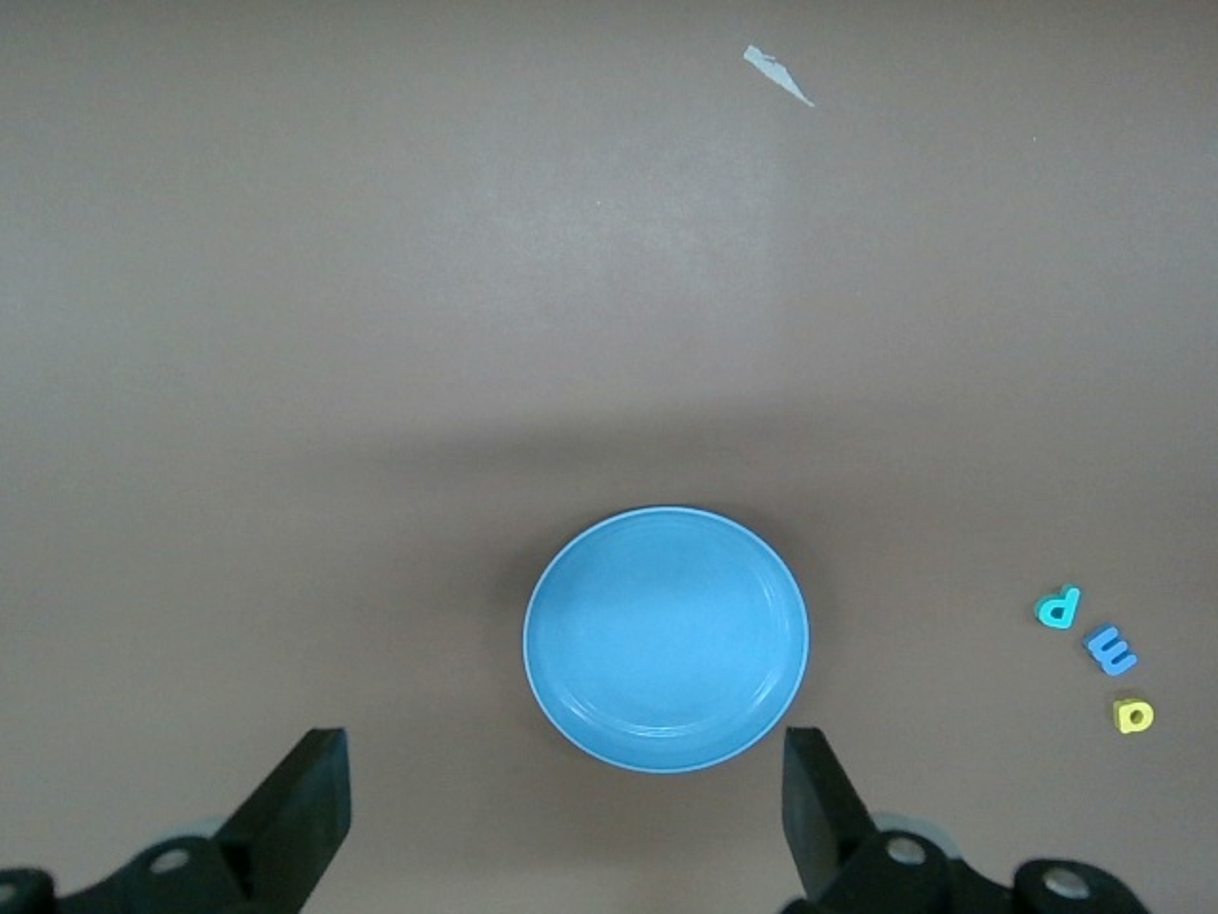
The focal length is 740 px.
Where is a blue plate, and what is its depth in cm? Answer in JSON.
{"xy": [667, 623], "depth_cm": 52.8}
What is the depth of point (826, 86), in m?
0.46
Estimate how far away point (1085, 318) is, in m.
0.49
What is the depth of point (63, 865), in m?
0.57
